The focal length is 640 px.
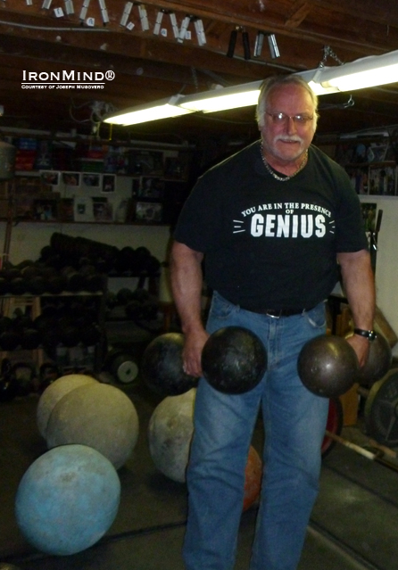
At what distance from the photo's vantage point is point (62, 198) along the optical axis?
7.17 metres

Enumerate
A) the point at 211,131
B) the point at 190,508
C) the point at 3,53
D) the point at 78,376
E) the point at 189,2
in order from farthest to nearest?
the point at 211,131
the point at 78,376
the point at 3,53
the point at 189,2
the point at 190,508

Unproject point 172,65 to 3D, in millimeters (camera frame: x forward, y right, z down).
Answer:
(3558, -147, -1223)

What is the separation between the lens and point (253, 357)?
1.78 meters

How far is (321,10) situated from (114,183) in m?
5.24

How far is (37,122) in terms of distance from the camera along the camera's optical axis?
632 centimetres

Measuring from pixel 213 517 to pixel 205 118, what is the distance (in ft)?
12.8

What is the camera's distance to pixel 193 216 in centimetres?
187

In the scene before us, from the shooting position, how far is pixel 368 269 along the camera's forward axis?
77.7 inches

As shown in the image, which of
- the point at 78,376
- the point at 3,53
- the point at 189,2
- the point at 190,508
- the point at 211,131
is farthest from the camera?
the point at 211,131

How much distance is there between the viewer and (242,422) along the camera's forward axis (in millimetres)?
1872

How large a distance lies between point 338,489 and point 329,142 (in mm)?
3595

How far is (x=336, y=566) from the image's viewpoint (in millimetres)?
2506

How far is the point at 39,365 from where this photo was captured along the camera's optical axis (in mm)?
5300

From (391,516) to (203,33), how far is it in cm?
237

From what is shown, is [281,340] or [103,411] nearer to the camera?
[281,340]

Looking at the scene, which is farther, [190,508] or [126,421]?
[126,421]

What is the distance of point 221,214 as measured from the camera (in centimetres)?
185

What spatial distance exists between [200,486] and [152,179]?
6.03m

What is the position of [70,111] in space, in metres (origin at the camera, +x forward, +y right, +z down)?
(4.96, -0.99, -1.34)

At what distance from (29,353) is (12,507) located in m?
2.89

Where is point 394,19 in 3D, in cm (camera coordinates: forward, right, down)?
(236, 72, -98)

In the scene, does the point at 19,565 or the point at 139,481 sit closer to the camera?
the point at 19,565
